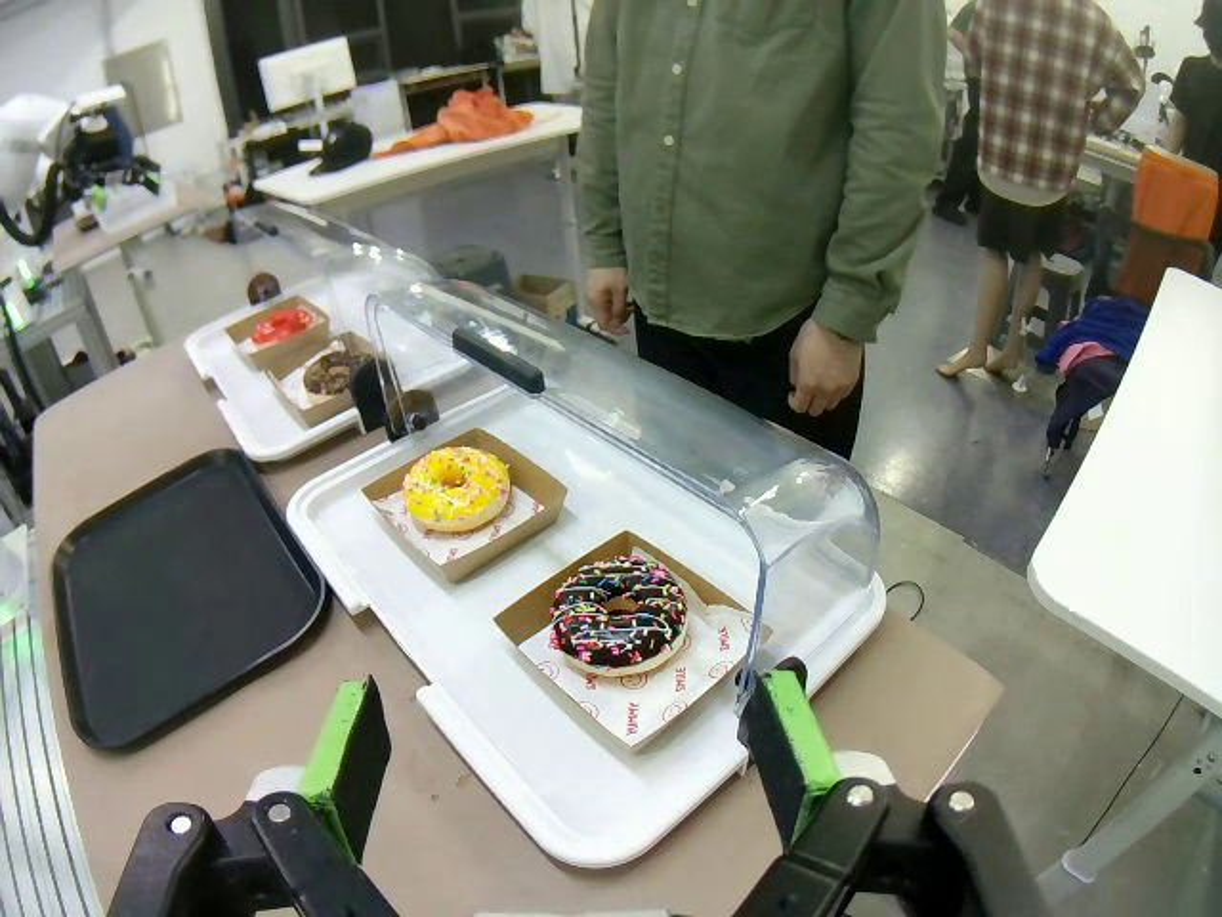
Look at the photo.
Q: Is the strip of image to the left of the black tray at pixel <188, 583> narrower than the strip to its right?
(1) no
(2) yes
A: (2)
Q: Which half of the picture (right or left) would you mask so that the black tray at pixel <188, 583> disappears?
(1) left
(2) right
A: (1)
